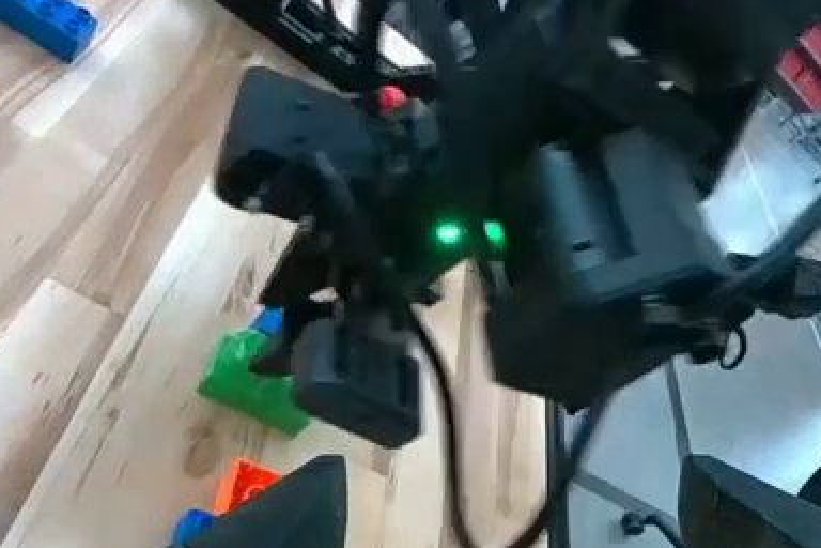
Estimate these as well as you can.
Measured left/right from the fingertips, the green block sits 13.4 centimeters to the left.
The fingertips would draw level with the green block after a forward move of 25.4 centimeters.
